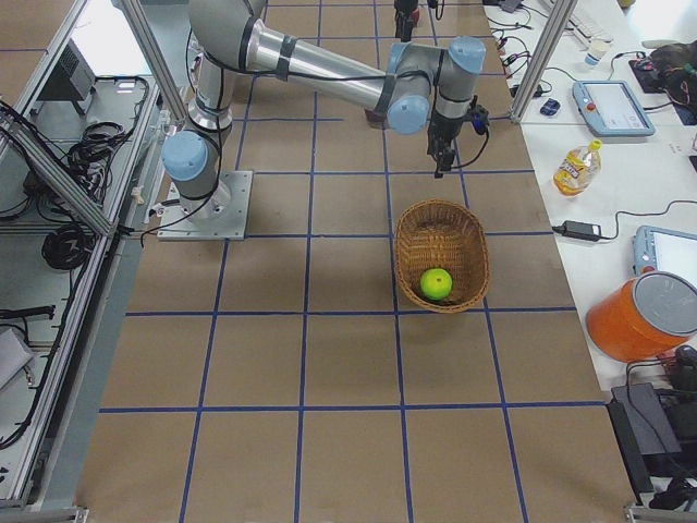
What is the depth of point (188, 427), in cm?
92.6
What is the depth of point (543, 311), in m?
1.057
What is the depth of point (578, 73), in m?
1.653
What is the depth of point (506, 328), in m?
1.034
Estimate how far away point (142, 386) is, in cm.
97.2
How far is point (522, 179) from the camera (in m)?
1.279
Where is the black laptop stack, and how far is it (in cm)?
(653, 428), 90.4 cm
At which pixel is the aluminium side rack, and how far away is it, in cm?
(77, 141), 225.9 cm
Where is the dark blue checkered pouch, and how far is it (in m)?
(550, 107), 1.528 m
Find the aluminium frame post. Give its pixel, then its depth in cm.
(559, 21), 110.2 cm
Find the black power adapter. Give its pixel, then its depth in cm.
(569, 228), 126.1 cm
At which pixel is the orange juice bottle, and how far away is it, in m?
(577, 168), 1.261 m
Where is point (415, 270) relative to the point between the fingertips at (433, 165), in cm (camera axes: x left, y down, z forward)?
4.4, 28.3, 3.2
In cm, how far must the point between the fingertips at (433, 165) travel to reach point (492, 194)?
29.2
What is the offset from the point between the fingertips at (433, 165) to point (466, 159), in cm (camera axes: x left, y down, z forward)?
-16.0, -7.3, 24.7
